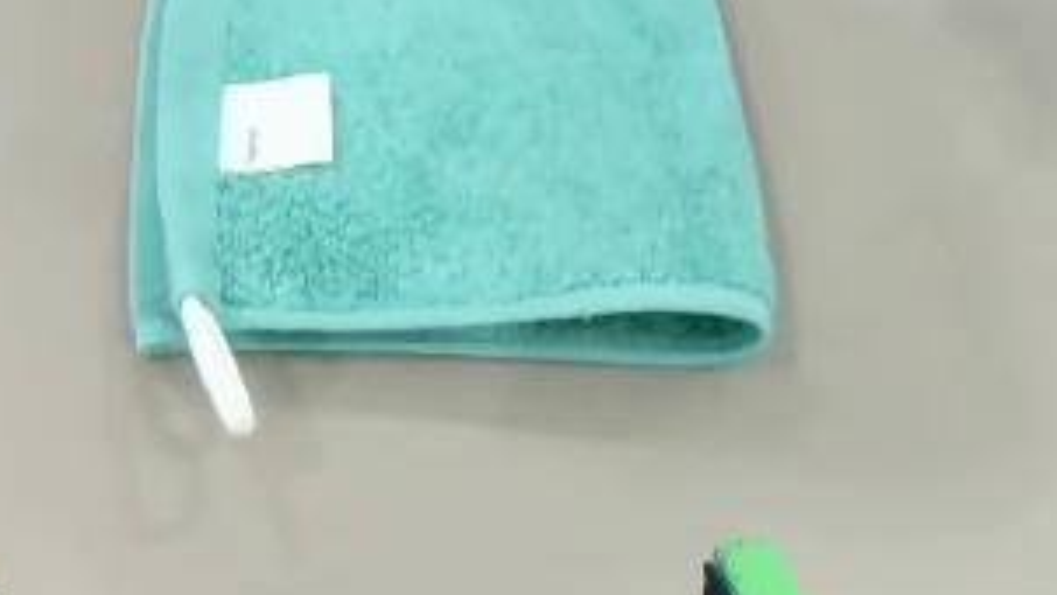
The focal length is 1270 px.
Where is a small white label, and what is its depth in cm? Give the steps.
Position in the image: (274, 127)
Opposite edges: (222, 124), (330, 124)
Size in pixels = 330 - 222 = 108 px
Physical size: about 3.0 cm
Depth = focal length * physical size / size in pixels = 1270 * 3.0 / 108 = 35.3 cm
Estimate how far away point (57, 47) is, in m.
0.37
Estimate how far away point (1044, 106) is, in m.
0.39
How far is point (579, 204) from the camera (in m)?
0.34
